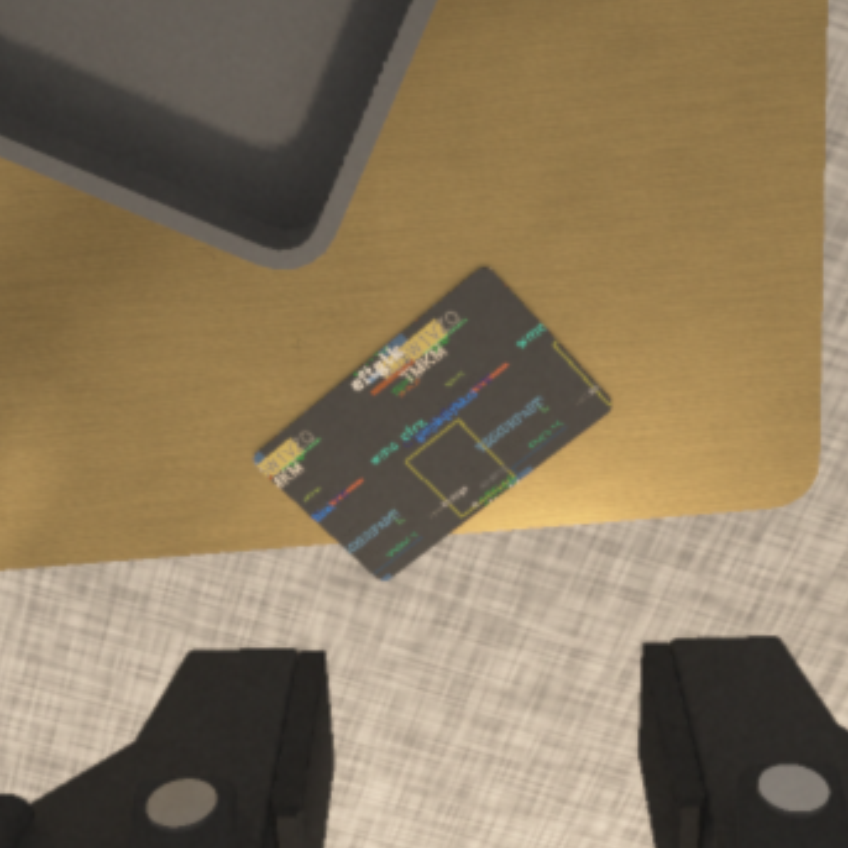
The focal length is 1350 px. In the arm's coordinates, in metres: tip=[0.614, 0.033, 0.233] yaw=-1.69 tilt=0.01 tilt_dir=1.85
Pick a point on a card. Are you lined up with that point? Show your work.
Card: pixel (433, 426)
Spot straight below the gripper: (479, 85)
Gap right in the image ~ -0.014 m
Gap up in the image ~ -0.091 m
Image right, in the arm's axes = (cos(yaw), sin(yaw)) = (cos(-1.69), sin(-1.69)) = (-0.119, -0.993)
Image up, in the arm's axes = (-sin(yaw), cos(yaw)) = (0.993, -0.119)
Move = gap right * image right + gap up * image up = -0.014 * (-0.119, -0.993) + (-0.091) * (0.993, -0.119) = (-0.089, 0.025) m
New position = tip + move = (0.614, 0.033) + (-0.089, 0.025) = (0.525, 0.058) m
Length of the move = sqrt((-0.089)**2 + 0.025**2) = 0.092 m
Lined up (within 0.02 m)? 0.092 >= 0.02, so no
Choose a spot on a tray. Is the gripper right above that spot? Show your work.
Tray: pixel (164, 16)
Spot straight below the gripper: (479, 85)
Gap right in the image ~ -0.074 m
Gap up in the image ~ 0.018 m
Image right, in the arm's axes = (cos(yaw), sin(yaw)) = (cos(-1.69), sin(-1.69)) = (-0.119, -0.993)
Image up, in the arm's axes = (-sin(yaw), cos(yaw)) = (0.993, -0.119)
Move = gap right * image right + gap up * image up = -0.074 * (-0.119, -0.993) + 0.018 * (0.993, -0.119) = (0.027, 0.071) m
New position = tip + move = (0.614, 0.033) + (0.027, 0.071) = (0.641, 0.104) m
Length of the move = sqrt(0.027**2 + 0.071**2) = 0.076 m
Lined up (within 0.02 m)? 0.076 >= 0.02, so no
